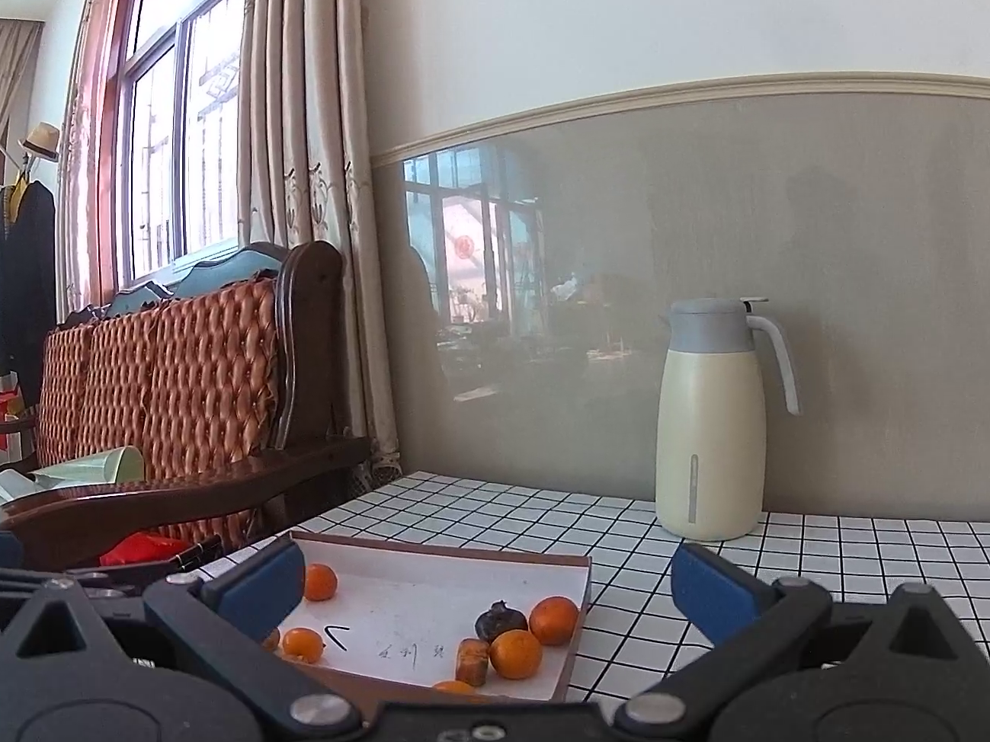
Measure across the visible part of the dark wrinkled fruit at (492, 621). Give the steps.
Real size ~ 4.0 cm
Edges: (475, 628), (520, 612)
Apparent size = sqrt((520 - 475)**2 + (628 - 612)**2) = 48 px
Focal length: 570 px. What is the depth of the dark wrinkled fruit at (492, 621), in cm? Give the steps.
Depth = focal length * real size / apparent size = 570 * 4.0 / 48 = 47.5 cm
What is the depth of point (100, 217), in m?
1.694
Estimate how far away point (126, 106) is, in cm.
166.4
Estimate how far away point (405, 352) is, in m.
0.975
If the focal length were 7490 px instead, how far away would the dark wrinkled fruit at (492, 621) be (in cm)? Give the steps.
Depth = focal length * real size / apparent size = 7490 * 4.0 / 48 = 624.2 cm
